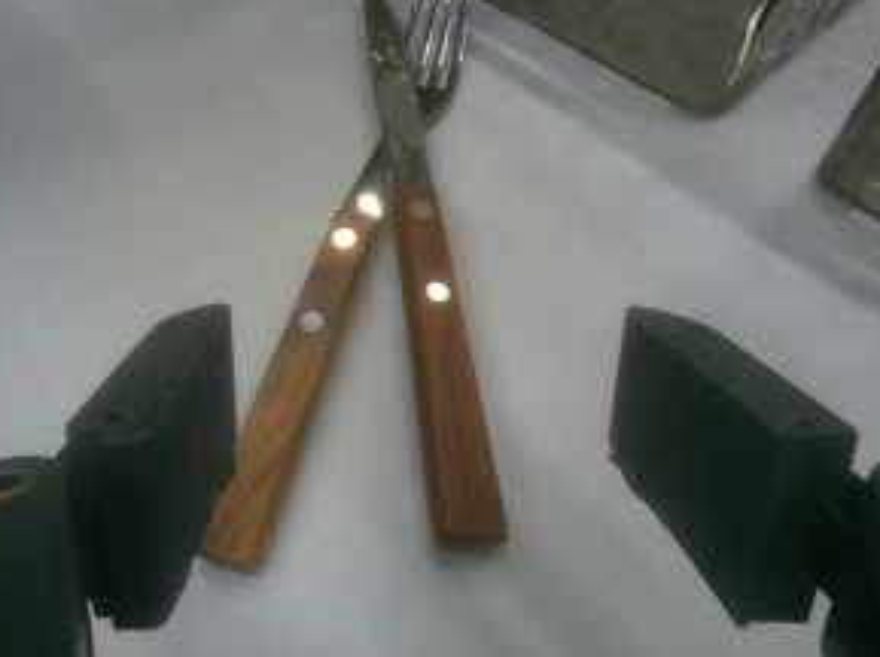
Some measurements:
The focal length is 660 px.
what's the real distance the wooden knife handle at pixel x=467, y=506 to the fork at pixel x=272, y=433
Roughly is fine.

2 in

